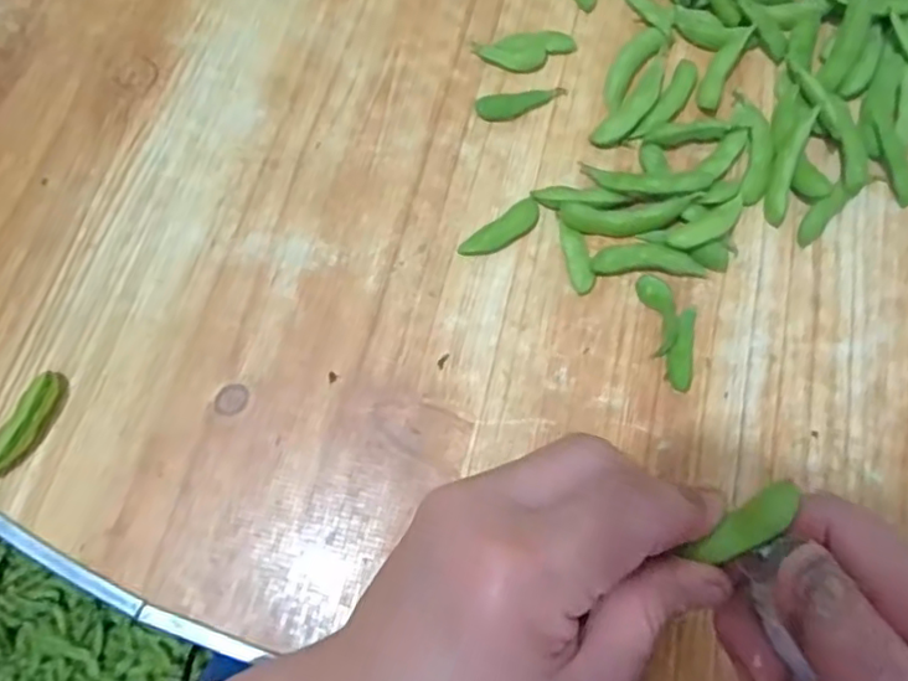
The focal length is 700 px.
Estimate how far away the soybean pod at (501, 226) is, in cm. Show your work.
Edges: (461, 255), (537, 202)
Physical size ≈ 4.1 cm
Size in the image = √((537 - 461)² + (255 - 202)²) = 93 px
Depth = focal length × physical size / size in the image = 700 × 4.1 / 93 = 30.9 cm
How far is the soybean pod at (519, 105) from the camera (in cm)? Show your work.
Edges: (474, 103), (564, 93)
Physical size ≈ 4.3 cm
Size in the image = √((564 - 474)² + (103 - 93)²) = 91 px
Depth = focal length × physical size / size in the image = 700 × 4.3 / 91 = 33.1 cm
